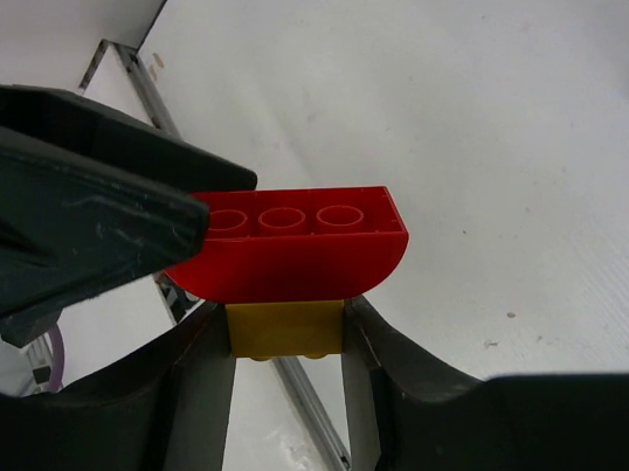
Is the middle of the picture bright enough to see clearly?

Yes, the middle is lit well enough to see clearly.

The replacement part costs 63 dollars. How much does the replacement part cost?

63 dollars

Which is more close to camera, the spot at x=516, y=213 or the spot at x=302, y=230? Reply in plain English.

Pretty sure it's the spot at x=302, y=230.

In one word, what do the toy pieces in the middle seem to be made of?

Plastic

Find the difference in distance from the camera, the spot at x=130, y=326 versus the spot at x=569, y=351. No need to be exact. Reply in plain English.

By about 34 cm.

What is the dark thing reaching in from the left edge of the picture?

It looks like a black gripper finger or jaw.

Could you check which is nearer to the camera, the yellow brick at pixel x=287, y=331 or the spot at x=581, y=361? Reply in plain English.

The yellow brick at pixel x=287, y=331.

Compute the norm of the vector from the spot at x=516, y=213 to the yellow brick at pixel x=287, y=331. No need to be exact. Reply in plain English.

The distance is about 26 cm.

